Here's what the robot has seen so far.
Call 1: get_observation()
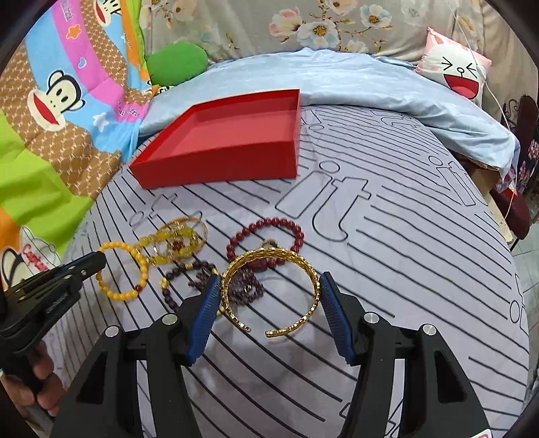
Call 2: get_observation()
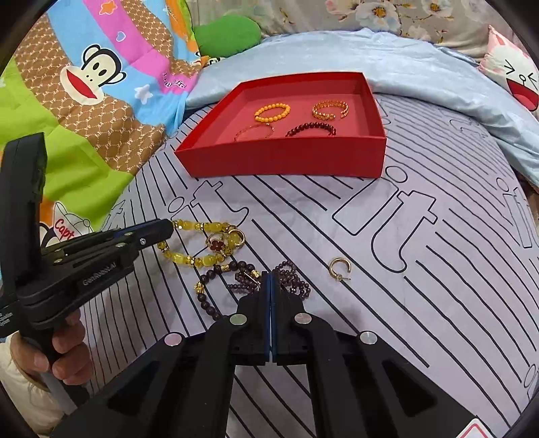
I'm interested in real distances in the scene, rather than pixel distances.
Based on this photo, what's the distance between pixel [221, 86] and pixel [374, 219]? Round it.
About 17 inches.
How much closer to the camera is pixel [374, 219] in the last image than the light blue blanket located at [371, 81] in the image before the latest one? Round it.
10 inches.
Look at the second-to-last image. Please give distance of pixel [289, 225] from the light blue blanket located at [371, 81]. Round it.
About 21 inches.
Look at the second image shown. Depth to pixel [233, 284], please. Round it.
About 7 inches.
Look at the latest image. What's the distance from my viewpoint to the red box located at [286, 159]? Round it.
About 8 inches.
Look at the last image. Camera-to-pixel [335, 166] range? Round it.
About 8 inches.
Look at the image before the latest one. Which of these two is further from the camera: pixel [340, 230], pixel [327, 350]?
Pixel [340, 230].
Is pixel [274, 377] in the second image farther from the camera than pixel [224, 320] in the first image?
No.
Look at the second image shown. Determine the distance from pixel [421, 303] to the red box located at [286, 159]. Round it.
About 7 inches.
